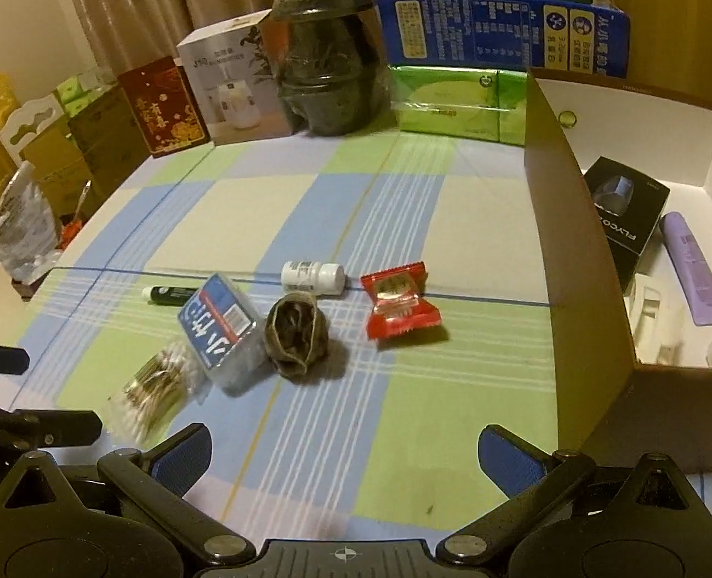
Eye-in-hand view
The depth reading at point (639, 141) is 35.1 cm.
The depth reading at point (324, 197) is 43.7 cm.
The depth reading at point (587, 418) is 16.5 cm.
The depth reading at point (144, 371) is 27.7 cm.
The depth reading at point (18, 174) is 84.9 cm.
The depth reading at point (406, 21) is 40.0 cm.
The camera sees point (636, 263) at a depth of 25.5 cm.
